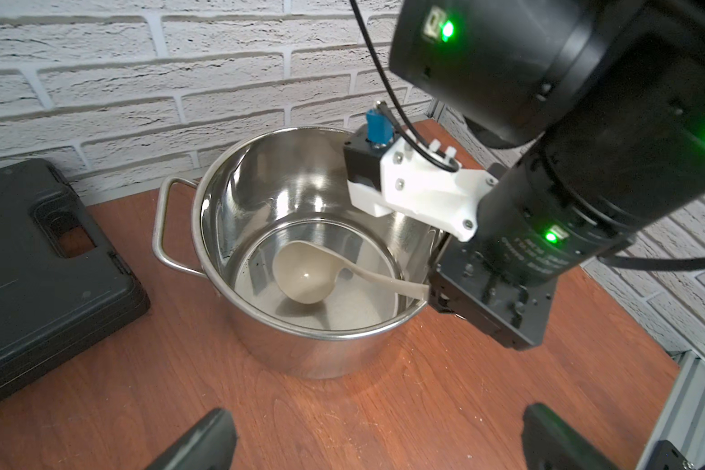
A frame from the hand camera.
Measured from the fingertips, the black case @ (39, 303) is 39.3 cm away.
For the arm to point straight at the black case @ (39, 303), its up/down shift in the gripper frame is 9.6 cm down.
